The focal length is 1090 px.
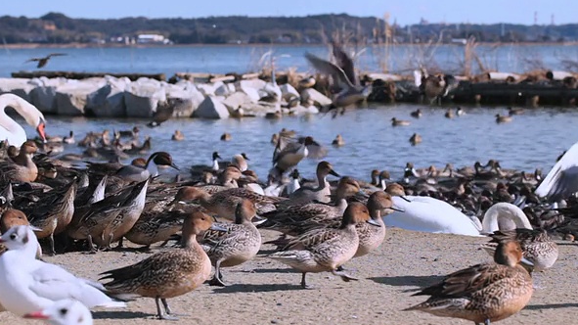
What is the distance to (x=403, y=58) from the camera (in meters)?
50.2

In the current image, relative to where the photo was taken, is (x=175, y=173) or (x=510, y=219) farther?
(x=175, y=173)

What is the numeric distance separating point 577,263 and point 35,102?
3087cm

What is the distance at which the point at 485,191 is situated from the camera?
17.2 m

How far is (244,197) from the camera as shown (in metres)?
10.9

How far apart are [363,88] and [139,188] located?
10398 mm

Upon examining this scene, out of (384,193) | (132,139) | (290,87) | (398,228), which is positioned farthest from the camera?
(290,87)

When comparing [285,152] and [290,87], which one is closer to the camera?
[285,152]

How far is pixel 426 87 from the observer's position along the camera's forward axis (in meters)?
22.6

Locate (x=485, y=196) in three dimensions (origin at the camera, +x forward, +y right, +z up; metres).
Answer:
(16.70, 3.02, -0.52)

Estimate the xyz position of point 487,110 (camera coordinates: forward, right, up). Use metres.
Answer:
(39.60, 7.22, 1.90)

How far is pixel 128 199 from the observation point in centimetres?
906

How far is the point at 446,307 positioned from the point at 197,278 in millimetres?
1589

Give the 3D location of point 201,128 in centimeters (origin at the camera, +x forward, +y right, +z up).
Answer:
(3238, -259, 100)

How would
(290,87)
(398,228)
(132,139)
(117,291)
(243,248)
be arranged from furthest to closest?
(290,87) → (132,139) → (398,228) → (243,248) → (117,291)

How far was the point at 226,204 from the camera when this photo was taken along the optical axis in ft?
35.1

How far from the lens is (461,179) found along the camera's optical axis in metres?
18.4

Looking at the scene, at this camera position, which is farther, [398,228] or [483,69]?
[483,69]

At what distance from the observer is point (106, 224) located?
29.9 feet

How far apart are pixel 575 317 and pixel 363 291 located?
155cm

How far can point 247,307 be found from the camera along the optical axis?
7.18 m

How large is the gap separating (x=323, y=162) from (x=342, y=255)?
4.95m

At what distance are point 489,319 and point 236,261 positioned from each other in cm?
229
